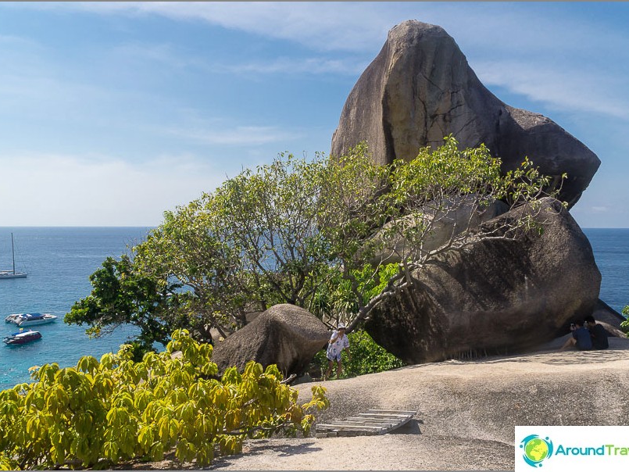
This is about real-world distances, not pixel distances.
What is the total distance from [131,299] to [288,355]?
8.09m

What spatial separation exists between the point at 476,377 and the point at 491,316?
407 centimetres

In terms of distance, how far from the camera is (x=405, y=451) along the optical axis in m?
7.57

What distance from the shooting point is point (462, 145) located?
68.6 ft

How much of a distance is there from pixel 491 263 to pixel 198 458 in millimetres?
10135

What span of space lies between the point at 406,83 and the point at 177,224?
9.66 metres

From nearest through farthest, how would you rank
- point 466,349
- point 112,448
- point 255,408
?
point 112,448 → point 255,408 → point 466,349

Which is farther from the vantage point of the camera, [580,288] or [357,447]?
[580,288]

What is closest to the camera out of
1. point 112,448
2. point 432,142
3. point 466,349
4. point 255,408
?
point 112,448

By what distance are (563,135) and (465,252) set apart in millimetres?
9774

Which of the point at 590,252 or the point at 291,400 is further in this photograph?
the point at 590,252

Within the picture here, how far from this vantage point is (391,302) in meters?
15.8

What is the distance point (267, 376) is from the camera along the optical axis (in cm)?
866

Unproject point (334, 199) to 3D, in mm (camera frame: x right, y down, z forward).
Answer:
(575, -1072, 16903)

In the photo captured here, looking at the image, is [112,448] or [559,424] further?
[559,424]

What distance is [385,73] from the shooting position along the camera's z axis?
20985 mm

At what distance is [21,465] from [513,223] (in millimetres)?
12426

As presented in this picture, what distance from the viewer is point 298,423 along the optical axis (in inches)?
358

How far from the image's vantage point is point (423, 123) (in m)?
20.9

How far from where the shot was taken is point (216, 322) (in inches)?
694

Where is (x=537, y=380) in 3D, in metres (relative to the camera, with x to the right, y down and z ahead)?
(3.93, 2.55, 10.15)

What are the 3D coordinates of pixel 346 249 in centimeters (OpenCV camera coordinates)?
(92, 39, 1641)

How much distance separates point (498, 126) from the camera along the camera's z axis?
22.0m
